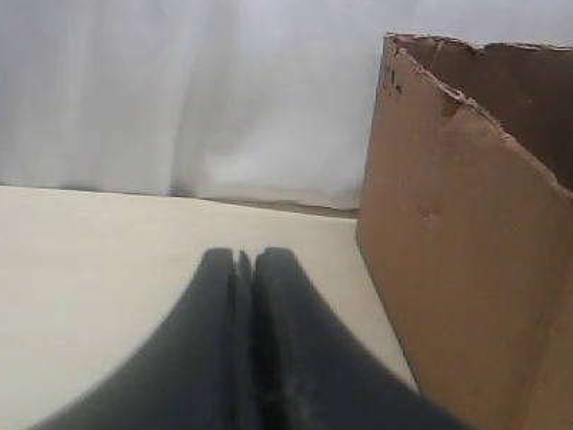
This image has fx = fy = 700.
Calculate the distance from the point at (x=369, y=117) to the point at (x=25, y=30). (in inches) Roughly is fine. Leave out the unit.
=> 13
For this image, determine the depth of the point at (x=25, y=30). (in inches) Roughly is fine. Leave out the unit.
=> 24
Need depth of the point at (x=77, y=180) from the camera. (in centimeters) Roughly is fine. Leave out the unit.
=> 68
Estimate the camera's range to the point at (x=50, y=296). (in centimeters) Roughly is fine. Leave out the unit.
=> 52
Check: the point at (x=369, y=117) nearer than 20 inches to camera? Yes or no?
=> no
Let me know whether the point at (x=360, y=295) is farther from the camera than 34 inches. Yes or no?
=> no
